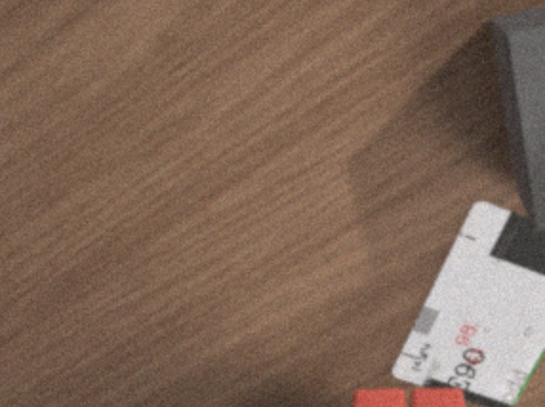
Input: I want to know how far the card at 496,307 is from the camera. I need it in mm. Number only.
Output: 229
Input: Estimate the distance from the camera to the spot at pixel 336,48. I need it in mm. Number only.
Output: 201
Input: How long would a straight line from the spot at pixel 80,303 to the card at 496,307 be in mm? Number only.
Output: 164
